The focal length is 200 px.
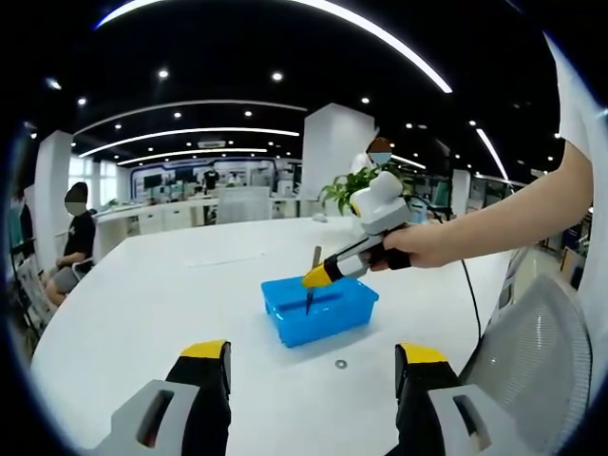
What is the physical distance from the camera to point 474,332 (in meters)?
0.26

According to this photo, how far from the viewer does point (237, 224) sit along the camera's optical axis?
105.3 centimetres

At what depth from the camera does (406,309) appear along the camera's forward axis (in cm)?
36.0

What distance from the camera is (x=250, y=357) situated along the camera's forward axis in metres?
0.24

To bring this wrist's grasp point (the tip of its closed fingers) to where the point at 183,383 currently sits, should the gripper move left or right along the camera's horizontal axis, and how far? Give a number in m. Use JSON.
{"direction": "left", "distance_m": 0.056}

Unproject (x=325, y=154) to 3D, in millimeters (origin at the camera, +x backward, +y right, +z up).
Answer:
(-3080, 185, 1535)

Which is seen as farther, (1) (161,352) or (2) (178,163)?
(2) (178,163)

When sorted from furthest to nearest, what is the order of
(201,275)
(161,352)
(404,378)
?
(201,275)
(161,352)
(404,378)

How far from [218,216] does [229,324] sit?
4.670 feet

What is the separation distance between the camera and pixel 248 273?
1.613 feet

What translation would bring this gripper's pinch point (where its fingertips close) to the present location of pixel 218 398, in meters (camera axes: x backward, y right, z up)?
(0.058, -0.043, -0.003)

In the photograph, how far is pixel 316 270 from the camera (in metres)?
0.28

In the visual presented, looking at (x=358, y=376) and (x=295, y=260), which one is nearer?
(x=358, y=376)

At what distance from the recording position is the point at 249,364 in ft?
0.74

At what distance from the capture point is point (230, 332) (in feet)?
0.92

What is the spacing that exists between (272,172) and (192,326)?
4865 mm

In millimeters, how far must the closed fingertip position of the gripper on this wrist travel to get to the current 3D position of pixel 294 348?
174

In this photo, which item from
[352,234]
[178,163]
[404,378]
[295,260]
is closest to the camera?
[404,378]

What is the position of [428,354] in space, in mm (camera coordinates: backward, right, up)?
(-82, 60, -57)

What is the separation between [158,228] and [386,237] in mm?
2734

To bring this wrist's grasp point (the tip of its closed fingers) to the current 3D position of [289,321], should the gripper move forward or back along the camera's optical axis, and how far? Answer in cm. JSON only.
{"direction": "forward", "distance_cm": 12.7}

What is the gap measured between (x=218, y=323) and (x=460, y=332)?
433 mm

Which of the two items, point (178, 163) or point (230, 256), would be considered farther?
point (178, 163)

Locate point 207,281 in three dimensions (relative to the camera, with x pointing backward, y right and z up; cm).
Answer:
(-43.1, -25.7, -8.4)

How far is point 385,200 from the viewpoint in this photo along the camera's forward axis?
249 mm

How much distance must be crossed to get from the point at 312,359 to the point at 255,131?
17.261ft

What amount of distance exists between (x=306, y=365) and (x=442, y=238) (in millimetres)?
239
